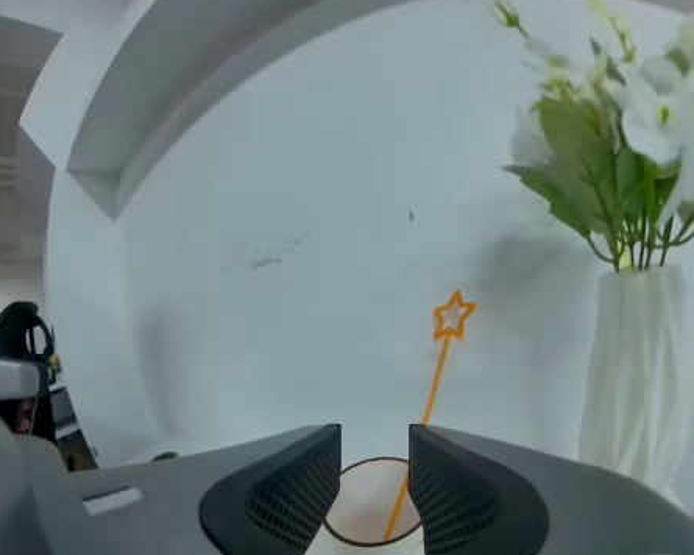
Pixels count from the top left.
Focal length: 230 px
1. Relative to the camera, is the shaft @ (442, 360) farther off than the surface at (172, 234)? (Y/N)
N
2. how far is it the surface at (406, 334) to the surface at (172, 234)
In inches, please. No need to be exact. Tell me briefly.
The Euclidean distance from the surface at (406, 334) to the surface at (172, 234) measures 17 in.
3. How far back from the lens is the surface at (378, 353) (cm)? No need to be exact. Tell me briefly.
The distance from the camera to the surface at (378, 353) is 23 cm.
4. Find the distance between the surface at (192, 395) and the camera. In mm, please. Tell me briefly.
Relative to the camera, the surface at (192, 395) sits at a depth of 377 mm.
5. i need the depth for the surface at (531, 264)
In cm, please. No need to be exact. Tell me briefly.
The surface at (531, 264) appears at a camera distance of 17 cm.
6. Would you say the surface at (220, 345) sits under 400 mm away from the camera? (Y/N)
Y
